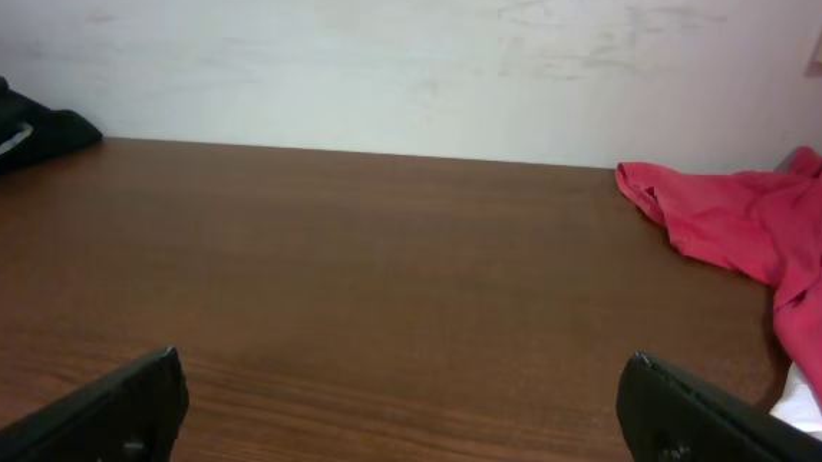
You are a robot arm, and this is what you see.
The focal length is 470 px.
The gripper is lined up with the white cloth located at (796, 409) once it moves 240 mm to the right and 161 mm down.
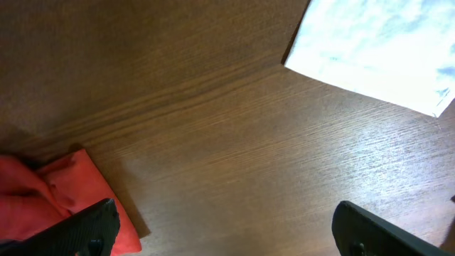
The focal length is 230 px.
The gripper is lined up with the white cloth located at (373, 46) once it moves 147 mm to the right and 50 mm up.
